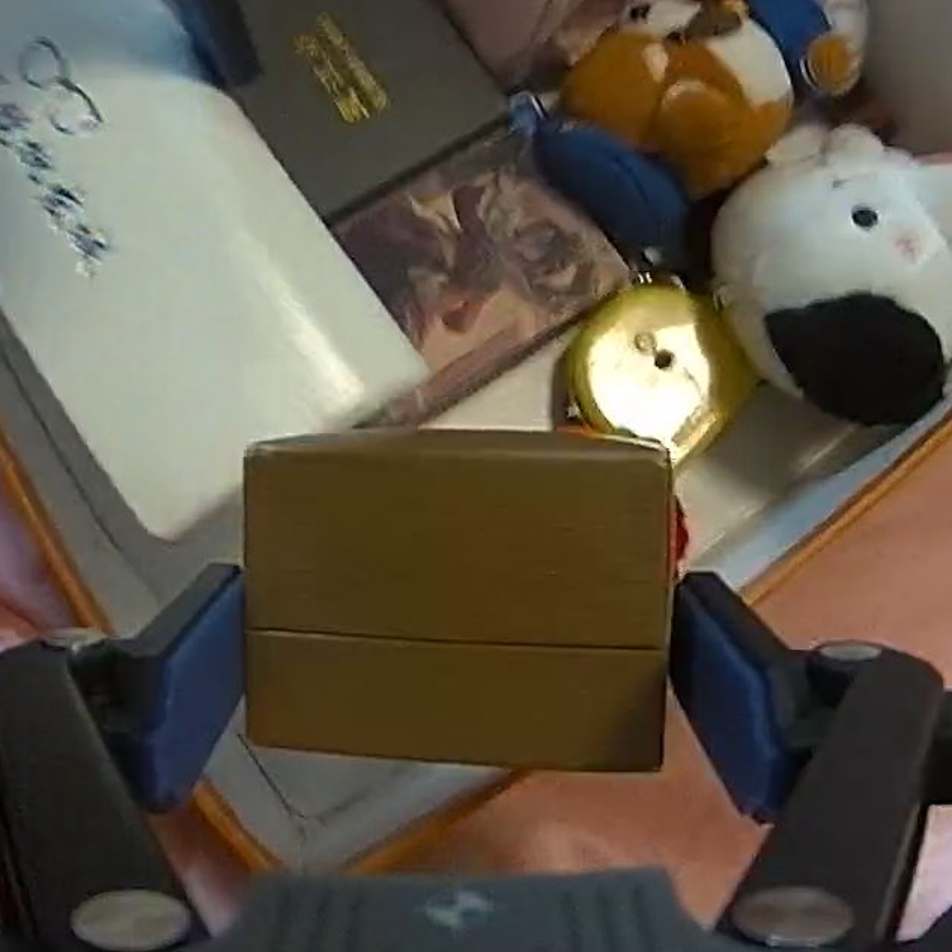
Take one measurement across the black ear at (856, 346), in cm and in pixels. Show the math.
Physical size: about 3.4 cm
Edge pixels: (845, 297), (874, 425)
Apparent size = sqrt((874 - 845)^2 + (425 - 297)^2) = 131 px
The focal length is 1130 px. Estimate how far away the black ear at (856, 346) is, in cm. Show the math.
Depth = focal length * physical size / apparent size = 1130 * 3.4 / 131 = 29.3 cm
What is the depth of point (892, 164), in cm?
30.2
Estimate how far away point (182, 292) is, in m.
0.178
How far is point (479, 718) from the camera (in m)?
0.120
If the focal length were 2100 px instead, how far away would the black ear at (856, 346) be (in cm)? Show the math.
Depth = focal length * physical size / apparent size = 2100 * 3.4 / 131 = 54.5 cm
